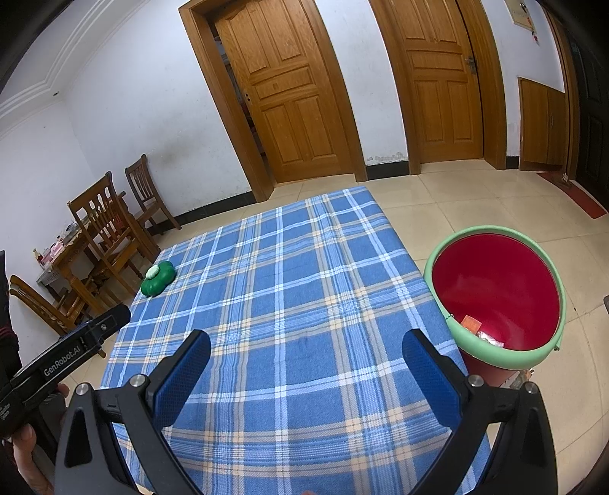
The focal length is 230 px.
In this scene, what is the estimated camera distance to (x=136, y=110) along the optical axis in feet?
4.606

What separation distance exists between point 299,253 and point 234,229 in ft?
0.704

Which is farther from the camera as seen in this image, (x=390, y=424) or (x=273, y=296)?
(x=273, y=296)

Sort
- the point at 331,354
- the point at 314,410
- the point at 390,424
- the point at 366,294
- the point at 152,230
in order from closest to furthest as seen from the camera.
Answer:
the point at 390,424 < the point at 314,410 < the point at 331,354 < the point at 366,294 < the point at 152,230

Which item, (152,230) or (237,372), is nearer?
(237,372)

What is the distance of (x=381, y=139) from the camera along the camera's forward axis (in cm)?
150.6

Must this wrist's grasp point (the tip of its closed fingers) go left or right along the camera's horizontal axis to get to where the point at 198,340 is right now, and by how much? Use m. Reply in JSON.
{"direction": "left", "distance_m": 0.051}

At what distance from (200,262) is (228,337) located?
226 mm

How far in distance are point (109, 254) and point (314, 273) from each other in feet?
4.954

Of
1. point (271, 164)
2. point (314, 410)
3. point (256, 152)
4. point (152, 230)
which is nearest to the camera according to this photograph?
point (314, 410)

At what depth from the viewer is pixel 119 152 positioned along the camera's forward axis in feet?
5.564

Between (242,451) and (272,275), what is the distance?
24.8cm

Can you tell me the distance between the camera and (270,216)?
50.4cm

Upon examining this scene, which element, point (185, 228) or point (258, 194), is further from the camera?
point (185, 228)

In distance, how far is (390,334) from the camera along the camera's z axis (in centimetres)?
22.3

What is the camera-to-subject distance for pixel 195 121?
153.3cm

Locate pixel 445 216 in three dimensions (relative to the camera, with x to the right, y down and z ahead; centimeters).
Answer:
(82.4, -28.7, 117.9)

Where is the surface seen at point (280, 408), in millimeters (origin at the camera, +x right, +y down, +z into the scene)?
(-24, 141, 198)

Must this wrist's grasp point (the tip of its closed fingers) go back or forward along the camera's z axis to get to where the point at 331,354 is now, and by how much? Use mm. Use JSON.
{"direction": "forward", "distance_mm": 99}

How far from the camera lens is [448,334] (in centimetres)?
19.7

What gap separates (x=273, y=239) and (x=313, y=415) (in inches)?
12.35

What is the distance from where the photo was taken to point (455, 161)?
1666mm

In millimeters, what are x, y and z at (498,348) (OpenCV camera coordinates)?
(199, 87, 168)

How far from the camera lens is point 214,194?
2036mm

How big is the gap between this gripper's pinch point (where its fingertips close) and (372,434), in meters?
0.124

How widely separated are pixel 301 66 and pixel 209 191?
1.409 meters

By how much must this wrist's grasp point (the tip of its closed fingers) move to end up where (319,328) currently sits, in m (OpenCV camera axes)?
(0.015, 0.035, 0.128)
